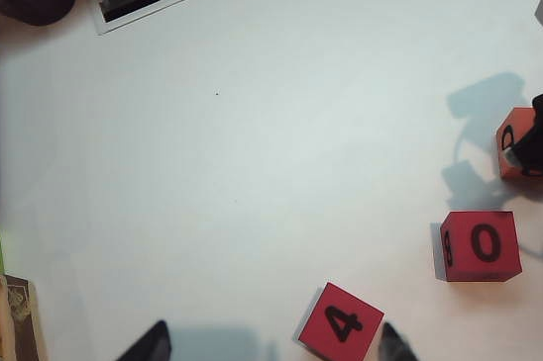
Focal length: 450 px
[request] If I exchange the positions of the red block at column 342, row 325 and the orange block at column 520, row 119, which way does the orange block at column 520, row 119 travel in this photo, left or right?
[a] right
[b] left
[reply] [b]
[request] If detections are sorted by top-left-origin y in descending order, which comes first, the red block at column 342, row 325 or the orange block at column 520, row 119?
[a] the red block
[b] the orange block
[reply] [a]
[request] To push the red block at column 342, row 325 toward the orange block at column 520, row 119, which side of the red block at column 342, row 325 does my hand go on, left or right, from the camera's view?
[a] left
[b] right
[reply] [a]
